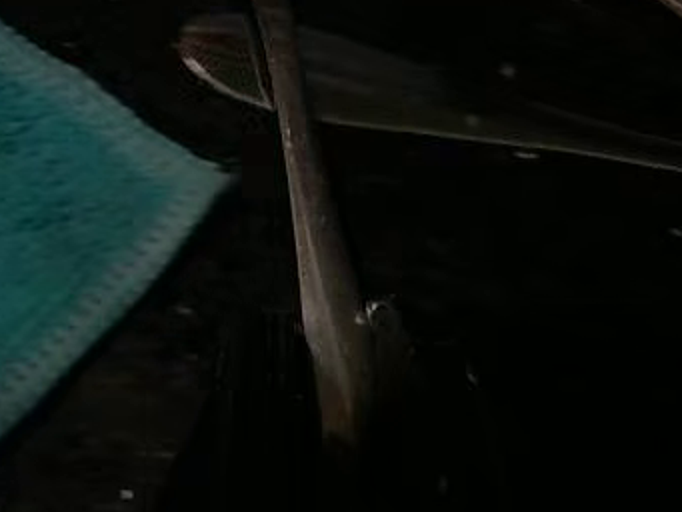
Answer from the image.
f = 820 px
Measured from the camera, the spot at pixel column 271, row 93 is 128 mm away.
The camera is separated from the spot at pixel column 281, row 213 by 130 mm.
In the real scene, the spot at pixel column 25, row 253 and the spot at pixel column 311, row 107 are separated by 49 mm, point to point.
Straight-line distance, the spot at pixel column 401, row 59 to the spot at pixel column 271, row 93: 22 mm.
The direct distance between the spot at pixel column 233, row 69 and the spot at pixel column 281, row 213 works out to 26 mm.
